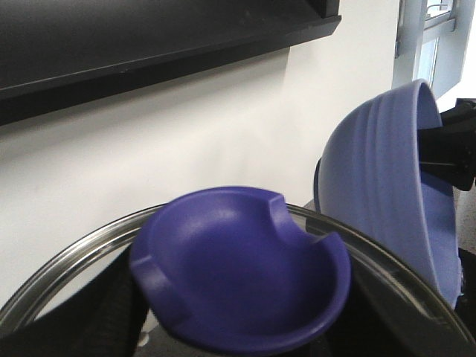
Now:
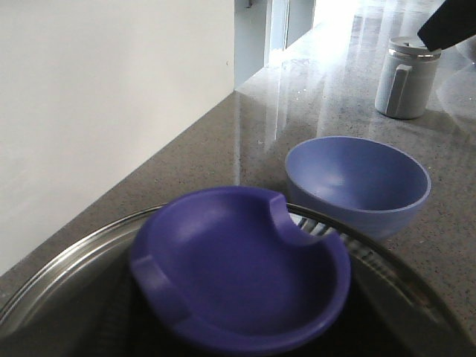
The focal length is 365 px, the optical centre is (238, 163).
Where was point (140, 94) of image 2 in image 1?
[318, 147]
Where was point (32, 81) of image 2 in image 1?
[265, 142]
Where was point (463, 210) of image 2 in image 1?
out of view
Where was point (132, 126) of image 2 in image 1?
[311, 171]
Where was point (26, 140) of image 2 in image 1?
[257, 178]
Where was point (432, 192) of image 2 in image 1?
out of view
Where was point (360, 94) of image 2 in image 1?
out of view
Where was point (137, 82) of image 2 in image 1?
[317, 139]
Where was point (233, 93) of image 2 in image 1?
hidden
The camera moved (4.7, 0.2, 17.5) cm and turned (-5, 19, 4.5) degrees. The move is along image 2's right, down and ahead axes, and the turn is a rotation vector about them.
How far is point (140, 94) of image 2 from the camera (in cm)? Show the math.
In image 1: (318, 147)
Lens distortion: small
Corrected for the turn = (318, 147) rotated by (5, -19, -4.5) degrees = (193, 114)
Parallax in x = 193 − 140 = 53 px
Pixels from centre = 193 − 238 = -45 px
Depth = (focal length × move right − pixels from centre × move ahead) / parallax = (365 × 4.7 − (-45) × 17.5) / 53 = (1715.5 − (-787.5)) / 53 = 2503 / 53 = 47.2 cm
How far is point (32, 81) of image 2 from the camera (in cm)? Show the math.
In image 1: (265, 142)
Lens distortion: small
Corrected for the turn = (265, 142) rotated by (5, -19, -4.5) degrees = (138, 111)
Parallax in x = 138 − 32 = 106 px
Pixels from centre = 138 − 238 = -100 px
Depth = (focal length × move right − pixels from centre × move ahead) / parallax = (365 × 4.7 − (-100) × 17.5) / 106 = (1715.5 − (-1750)) / 106 = 3465.5 / 106 = 32.7 cm
